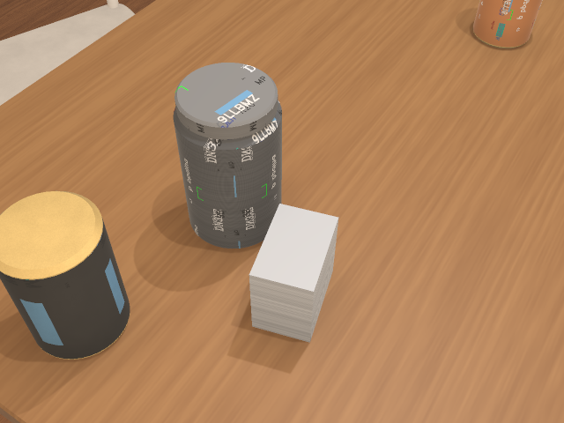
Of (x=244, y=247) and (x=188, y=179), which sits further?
(x=244, y=247)

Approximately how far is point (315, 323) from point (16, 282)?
0.21 meters

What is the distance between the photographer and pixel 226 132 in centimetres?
43.6

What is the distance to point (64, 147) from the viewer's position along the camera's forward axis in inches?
24.35

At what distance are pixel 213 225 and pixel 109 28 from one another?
1216 millimetres

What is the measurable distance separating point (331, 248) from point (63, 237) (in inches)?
7.52

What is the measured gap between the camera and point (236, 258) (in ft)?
1.74

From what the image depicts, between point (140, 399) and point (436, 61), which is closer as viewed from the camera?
point (140, 399)

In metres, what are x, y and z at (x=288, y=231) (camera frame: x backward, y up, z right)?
(-0.461, -0.015, 0.005)

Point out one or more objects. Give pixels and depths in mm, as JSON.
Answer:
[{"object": "jar", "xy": [230, 152], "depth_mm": 446}, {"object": "can", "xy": [63, 273], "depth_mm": 390}]

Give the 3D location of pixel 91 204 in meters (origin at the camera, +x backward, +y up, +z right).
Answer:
(-0.423, 0.005, -0.128)

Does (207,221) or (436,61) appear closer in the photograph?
(207,221)

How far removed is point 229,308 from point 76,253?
0.14 meters

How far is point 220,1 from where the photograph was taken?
80.0cm

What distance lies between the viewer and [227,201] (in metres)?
0.48

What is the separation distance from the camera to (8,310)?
494 mm

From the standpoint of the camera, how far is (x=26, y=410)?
0.44 m

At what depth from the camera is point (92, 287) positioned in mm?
417
